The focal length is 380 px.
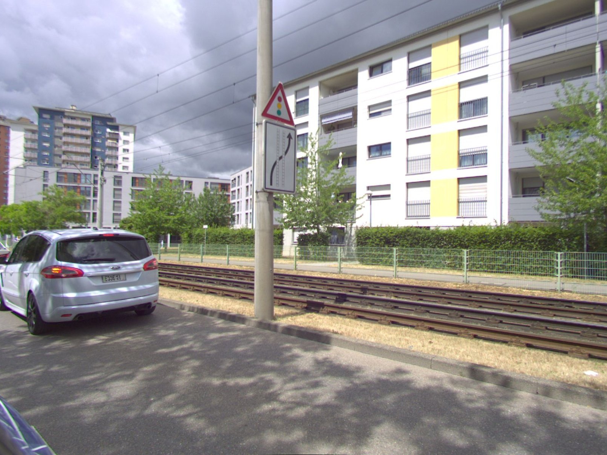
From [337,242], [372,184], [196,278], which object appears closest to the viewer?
[196,278]

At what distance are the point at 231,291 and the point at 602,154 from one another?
579 inches

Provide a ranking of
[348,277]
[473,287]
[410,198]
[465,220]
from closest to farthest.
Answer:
1. [473,287]
2. [348,277]
3. [465,220]
4. [410,198]

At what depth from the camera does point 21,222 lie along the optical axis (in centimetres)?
5963

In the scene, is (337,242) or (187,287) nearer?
(187,287)

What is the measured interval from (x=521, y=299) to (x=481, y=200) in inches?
493

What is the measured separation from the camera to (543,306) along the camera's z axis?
922 centimetres

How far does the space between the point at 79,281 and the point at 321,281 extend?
30.6 feet

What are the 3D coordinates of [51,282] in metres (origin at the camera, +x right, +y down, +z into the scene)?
(-3.60, 0.76, 5.46)

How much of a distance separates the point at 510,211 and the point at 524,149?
3.16 metres

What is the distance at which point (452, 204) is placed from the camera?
21833 mm

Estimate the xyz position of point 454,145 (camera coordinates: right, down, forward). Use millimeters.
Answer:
(8791, -4643, 21856)

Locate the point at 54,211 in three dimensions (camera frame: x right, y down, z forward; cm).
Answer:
(-3534, -220, 5428)

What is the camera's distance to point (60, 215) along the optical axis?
5243 centimetres

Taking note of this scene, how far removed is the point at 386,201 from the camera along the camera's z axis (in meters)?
24.8

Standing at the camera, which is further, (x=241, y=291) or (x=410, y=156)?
(x=410, y=156)

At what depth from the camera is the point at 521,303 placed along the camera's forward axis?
31.2ft

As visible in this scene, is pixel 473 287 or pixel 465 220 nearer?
pixel 473 287

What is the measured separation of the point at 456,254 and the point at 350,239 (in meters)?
10.1

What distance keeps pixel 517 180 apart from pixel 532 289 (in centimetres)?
1219

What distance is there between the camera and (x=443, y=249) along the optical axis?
17.8 m

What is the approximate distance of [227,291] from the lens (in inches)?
465

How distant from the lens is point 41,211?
179ft
